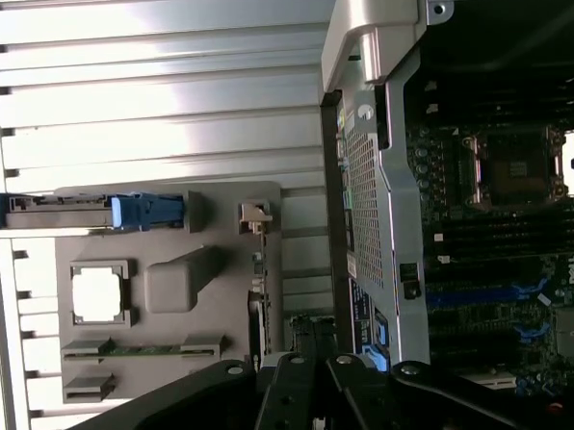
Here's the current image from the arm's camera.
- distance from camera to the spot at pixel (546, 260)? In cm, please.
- approx. 35.2 centimetres
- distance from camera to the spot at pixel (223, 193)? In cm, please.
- approx. 36.7 centimetres
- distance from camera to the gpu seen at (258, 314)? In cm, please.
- approx. 29.5 centimetres
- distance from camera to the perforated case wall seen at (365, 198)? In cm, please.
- approx. 26.2 centimetres
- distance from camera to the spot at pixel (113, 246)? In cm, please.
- approx. 36.5 centimetres
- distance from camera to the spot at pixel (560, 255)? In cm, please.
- approx. 35.2 centimetres
